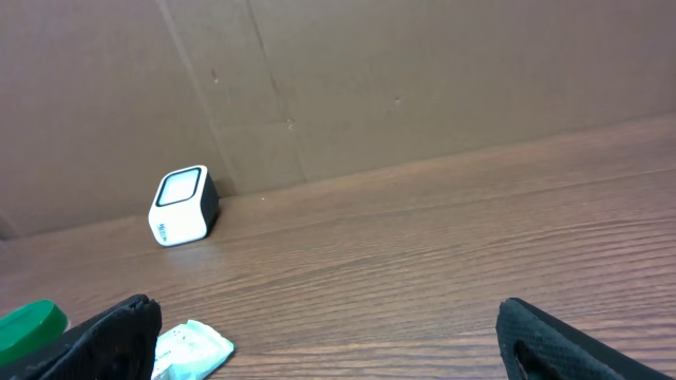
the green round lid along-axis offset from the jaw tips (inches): 6
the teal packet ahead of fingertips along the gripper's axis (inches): 6
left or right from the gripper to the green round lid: left
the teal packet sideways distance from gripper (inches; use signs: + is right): -5
